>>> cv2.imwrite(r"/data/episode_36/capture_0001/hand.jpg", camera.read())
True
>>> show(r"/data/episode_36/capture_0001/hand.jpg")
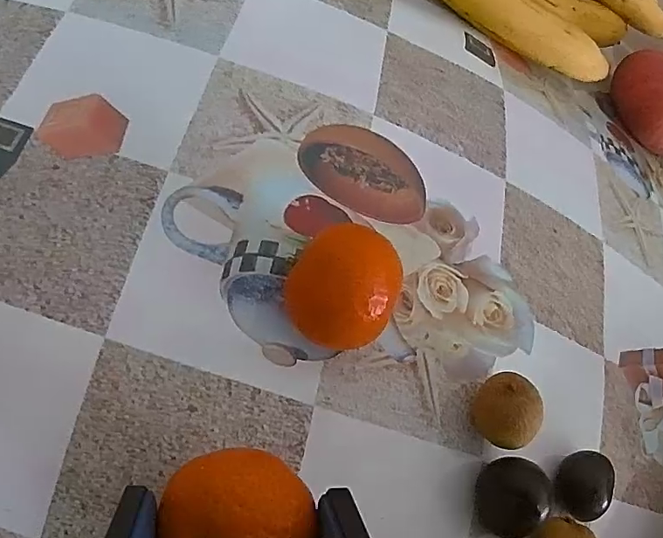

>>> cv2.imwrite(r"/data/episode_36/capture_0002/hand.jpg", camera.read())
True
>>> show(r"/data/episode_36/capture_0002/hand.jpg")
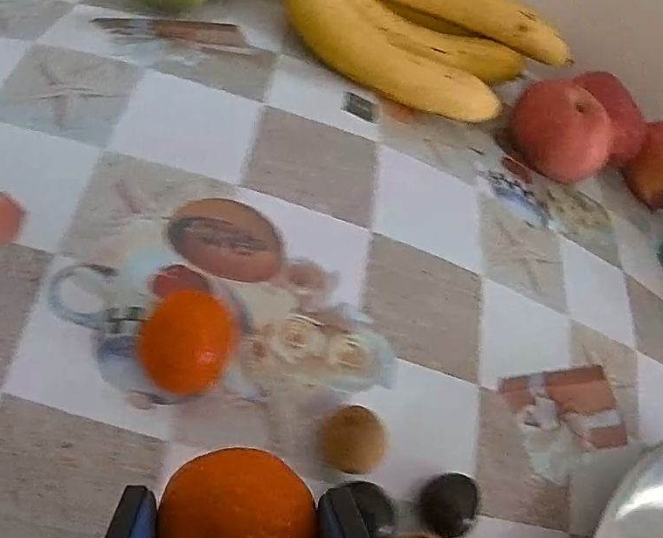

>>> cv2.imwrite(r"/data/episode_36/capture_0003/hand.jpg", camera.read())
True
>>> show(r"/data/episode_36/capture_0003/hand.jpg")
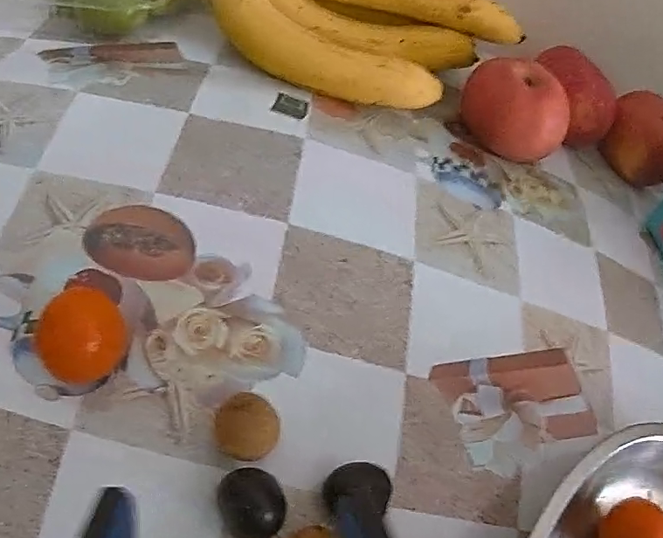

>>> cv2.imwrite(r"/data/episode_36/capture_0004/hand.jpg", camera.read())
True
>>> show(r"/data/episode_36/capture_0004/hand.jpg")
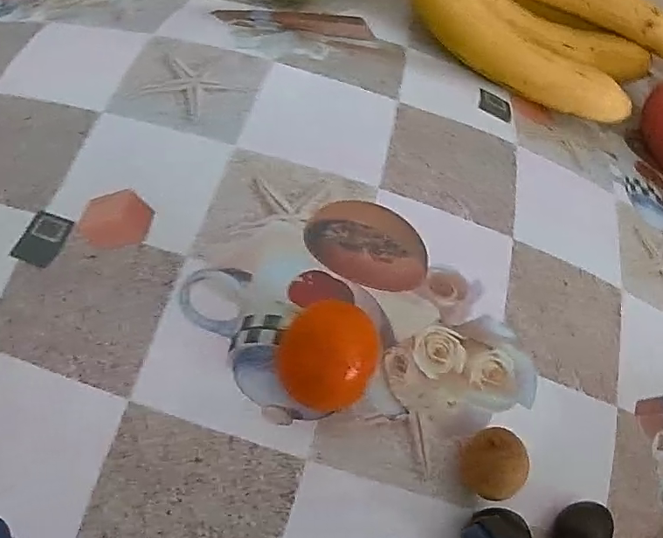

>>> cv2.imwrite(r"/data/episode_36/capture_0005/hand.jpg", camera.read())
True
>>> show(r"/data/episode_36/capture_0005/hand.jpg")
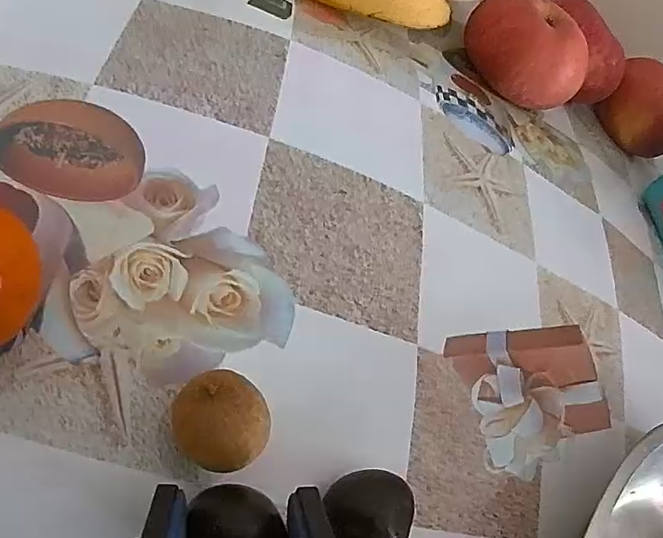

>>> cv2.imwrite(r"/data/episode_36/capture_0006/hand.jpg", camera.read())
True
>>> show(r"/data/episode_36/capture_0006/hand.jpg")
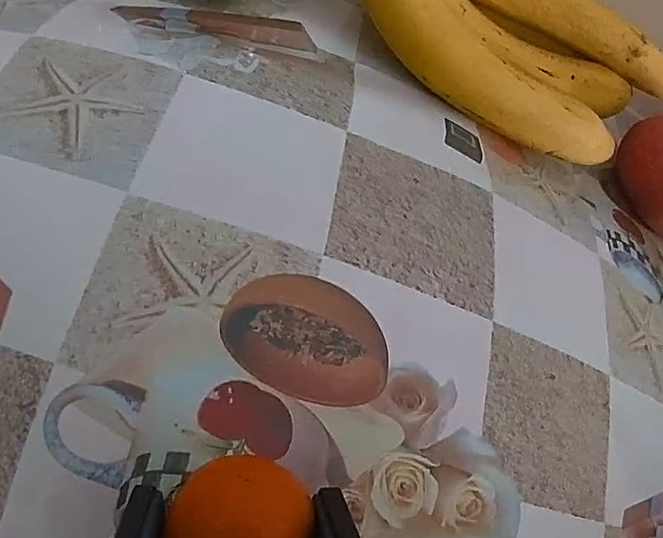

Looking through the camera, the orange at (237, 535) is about 9.3 centimetres away.
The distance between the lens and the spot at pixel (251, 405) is 14.3 centimetres.
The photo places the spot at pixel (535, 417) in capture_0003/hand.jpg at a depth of 24.8 centimetres.
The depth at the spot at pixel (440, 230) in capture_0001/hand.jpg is 20.9 centimetres.
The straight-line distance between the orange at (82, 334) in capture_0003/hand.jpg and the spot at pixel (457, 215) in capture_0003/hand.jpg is 21.2 centimetres.
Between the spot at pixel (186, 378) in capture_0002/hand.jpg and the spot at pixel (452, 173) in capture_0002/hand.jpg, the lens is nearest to the spot at pixel (186, 378) in capture_0002/hand.jpg.
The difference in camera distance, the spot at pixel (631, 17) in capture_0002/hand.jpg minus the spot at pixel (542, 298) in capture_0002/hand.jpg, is 8.9 centimetres.
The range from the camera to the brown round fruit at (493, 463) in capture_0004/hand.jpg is 17.2 centimetres.
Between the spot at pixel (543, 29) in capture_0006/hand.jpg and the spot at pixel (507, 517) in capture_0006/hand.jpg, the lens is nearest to the spot at pixel (507, 517) in capture_0006/hand.jpg.
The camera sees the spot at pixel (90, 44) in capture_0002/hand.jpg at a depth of 26.3 centimetres.
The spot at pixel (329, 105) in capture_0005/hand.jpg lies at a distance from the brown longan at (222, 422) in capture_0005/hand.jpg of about 14.3 centimetres.
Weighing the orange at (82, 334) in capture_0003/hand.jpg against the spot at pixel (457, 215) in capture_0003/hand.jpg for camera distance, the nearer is the orange at (82, 334) in capture_0003/hand.jpg.
